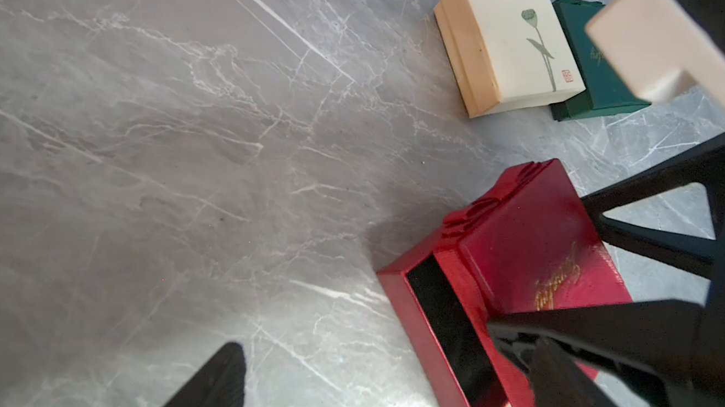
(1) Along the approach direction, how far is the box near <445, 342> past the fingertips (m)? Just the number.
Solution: 0.066
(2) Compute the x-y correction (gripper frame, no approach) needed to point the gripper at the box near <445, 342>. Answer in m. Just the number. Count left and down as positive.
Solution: -0.028, 0.080
